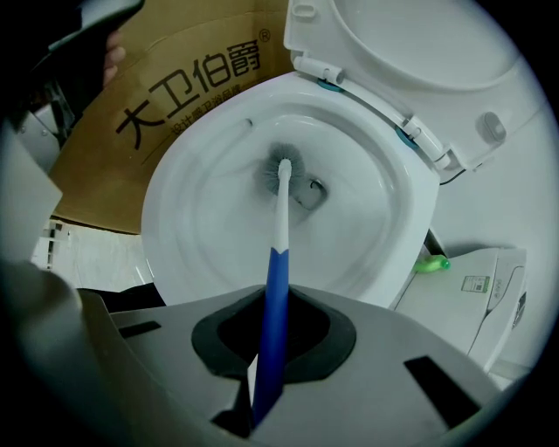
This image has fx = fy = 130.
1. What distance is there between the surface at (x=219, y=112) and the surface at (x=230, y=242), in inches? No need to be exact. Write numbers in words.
Eight inches
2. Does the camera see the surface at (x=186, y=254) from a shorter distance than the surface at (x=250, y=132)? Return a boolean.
True
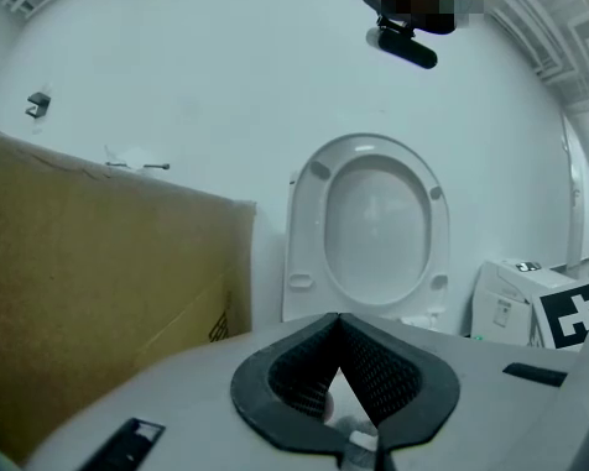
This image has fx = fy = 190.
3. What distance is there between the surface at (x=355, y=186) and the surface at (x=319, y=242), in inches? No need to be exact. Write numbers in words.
Five inches
